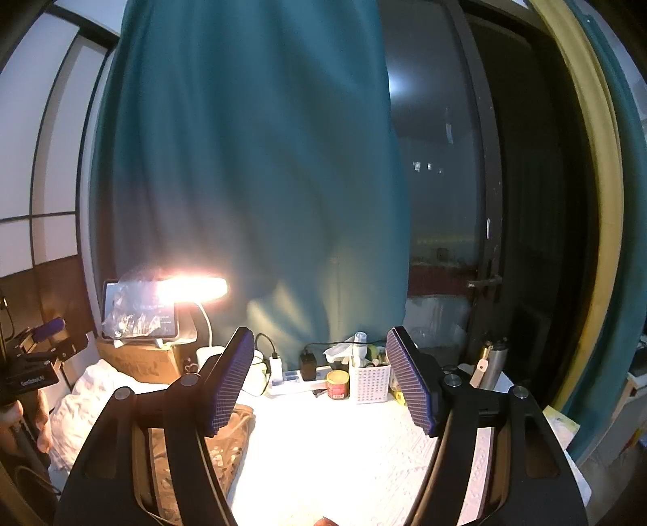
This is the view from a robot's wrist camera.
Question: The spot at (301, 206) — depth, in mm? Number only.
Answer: 498

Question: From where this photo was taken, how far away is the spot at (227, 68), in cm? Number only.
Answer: 43.8

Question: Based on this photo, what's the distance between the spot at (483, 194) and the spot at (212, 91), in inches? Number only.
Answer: 30.8

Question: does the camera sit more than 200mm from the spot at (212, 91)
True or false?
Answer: True

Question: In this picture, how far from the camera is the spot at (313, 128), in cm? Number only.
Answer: 43.5

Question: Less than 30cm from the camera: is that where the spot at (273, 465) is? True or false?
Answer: False

